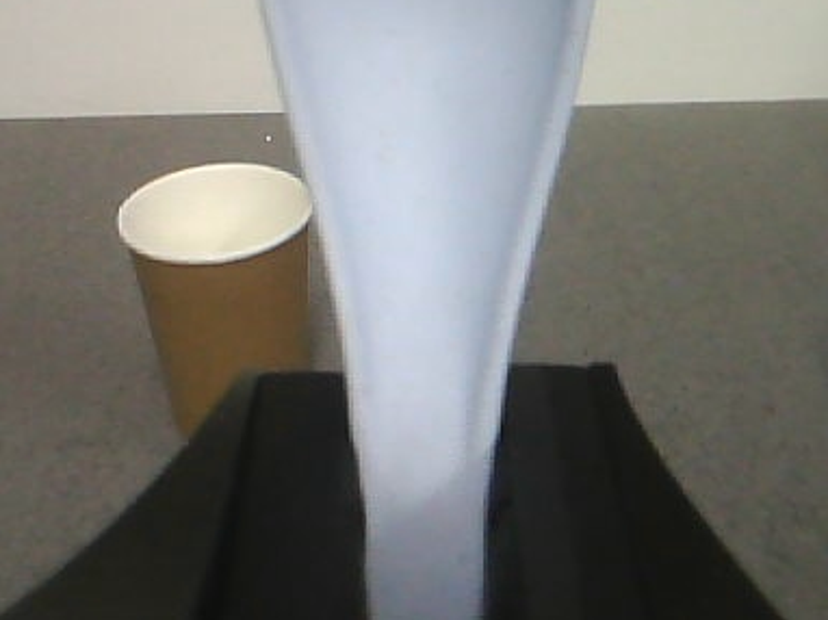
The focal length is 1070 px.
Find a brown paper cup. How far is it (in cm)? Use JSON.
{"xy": [215, 319], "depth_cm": 46.7}
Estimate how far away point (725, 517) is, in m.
0.483
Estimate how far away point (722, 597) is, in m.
0.081
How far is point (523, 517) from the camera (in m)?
0.092
